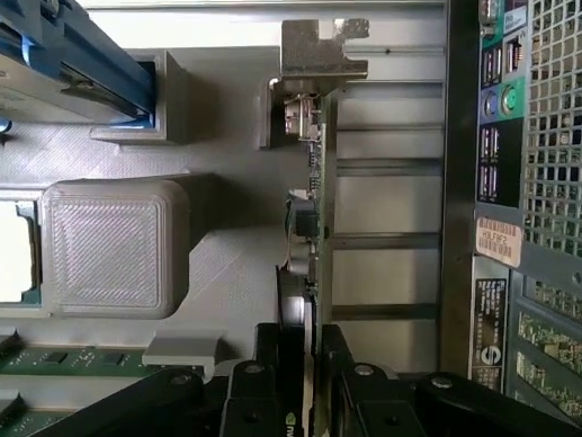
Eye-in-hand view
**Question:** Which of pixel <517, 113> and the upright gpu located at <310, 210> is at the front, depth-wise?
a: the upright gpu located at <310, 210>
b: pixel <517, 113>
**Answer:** a

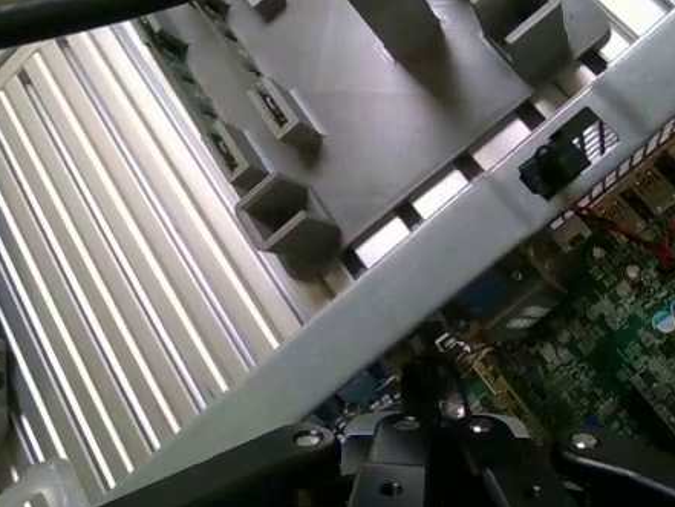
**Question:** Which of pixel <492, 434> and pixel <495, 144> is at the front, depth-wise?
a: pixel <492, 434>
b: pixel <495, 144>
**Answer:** a

